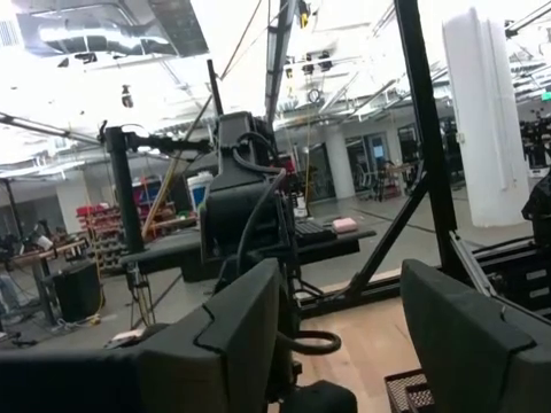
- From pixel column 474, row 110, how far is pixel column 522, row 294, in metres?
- 2.92 m.
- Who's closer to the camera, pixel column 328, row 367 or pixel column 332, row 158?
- Pixel column 328, row 367.
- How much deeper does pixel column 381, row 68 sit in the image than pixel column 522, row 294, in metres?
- 3.73 m.
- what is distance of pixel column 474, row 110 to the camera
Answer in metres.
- 3.14 m.
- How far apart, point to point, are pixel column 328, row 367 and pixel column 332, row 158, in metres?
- 4.20 m.
